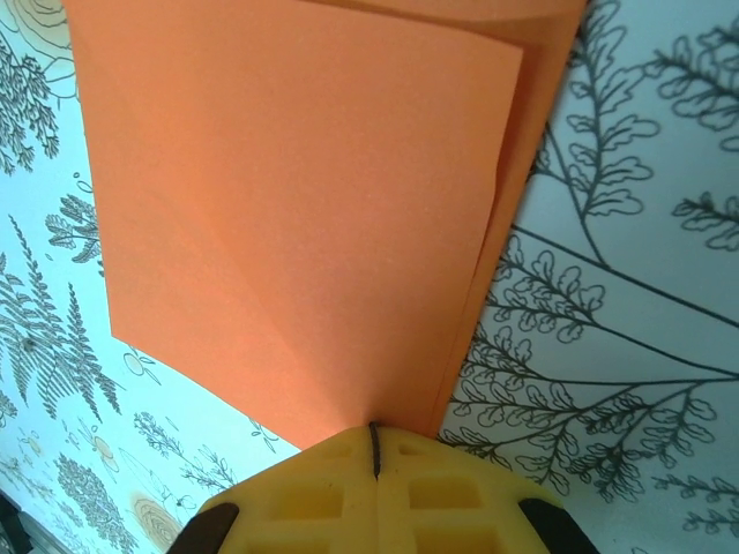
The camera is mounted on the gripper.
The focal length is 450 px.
Which is closer: the spot at pixel <34, 118>, the spot at pixel <566, 494>? the spot at pixel <566, 494>
Work out which of the spot at pixel <42, 428> and the spot at pixel <422, 500> is closer to the camera. the spot at pixel <422, 500>
camera to the spot at pixel <335, 458> distance pls
No need to be exact. 76 millimeters
Depth estimate for the spot at pixel <520, 409>, please. No need to be exact. 73 millimeters
